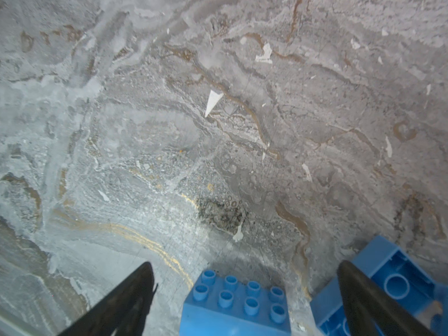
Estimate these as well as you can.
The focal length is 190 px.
Sideways move to line up with the blue brick at (236, 302), please. [mm]
left 4 mm
To point my fingers straight at the blue brick at (236, 302), up or down in my image?
down
Along the approach direction, how far must the gripper still advance to reach the blue brick at (236, 302), in mm?
around 6 mm
